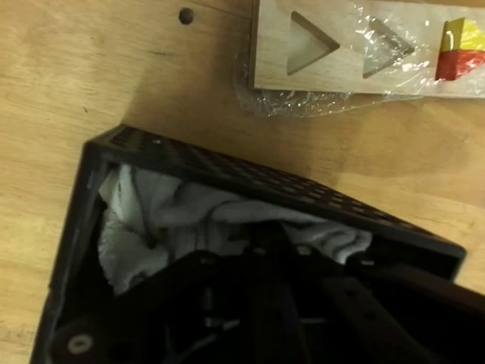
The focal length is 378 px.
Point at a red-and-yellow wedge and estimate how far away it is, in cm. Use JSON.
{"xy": [466, 51], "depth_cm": 22.2}
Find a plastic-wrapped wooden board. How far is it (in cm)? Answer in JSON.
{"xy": [353, 75], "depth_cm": 23.0}
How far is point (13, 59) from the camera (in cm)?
22.5
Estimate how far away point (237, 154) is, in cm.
25.1
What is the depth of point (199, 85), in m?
0.239
